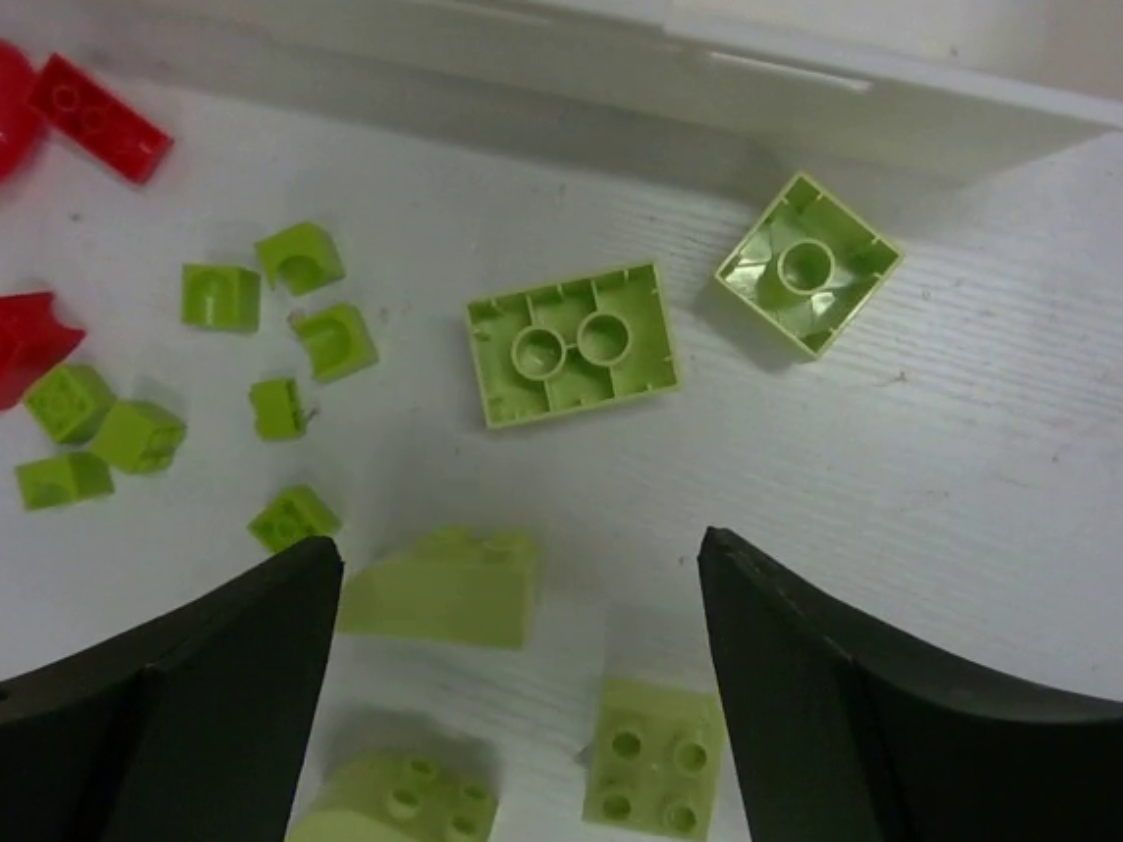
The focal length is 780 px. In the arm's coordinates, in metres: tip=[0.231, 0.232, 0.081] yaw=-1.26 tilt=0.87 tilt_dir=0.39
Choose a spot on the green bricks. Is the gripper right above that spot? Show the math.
Green bricks: at (572, 344)
Spot straight below the gripper: (549, 518)
Gap right in the picture ~ 0.009 m
Gap up in the picture ~ 0.043 m
Picture right, in the arm's axes = (cos(yaw), sin(yaw)) = (cos(-1.26), sin(-1.26)) = (0.306, -0.952)
Picture up, in the arm's axes = (-sin(yaw), cos(yaw)) = (0.952, 0.306)
Move = gap right * picture right + gap up * picture up = 0.009 * (0.306, -0.952) + 0.043 * (0.952, 0.306) = (0.044, 0.005) m
Target = tip + move = (0.231, 0.232) + (0.044, 0.005) = (0.275, 0.237) m
Distance to move = sqrt(0.044**2 + 0.005**2) = 0.044 m
Lined up (within 0.02 m)? 0.044 >= 0.02, so no
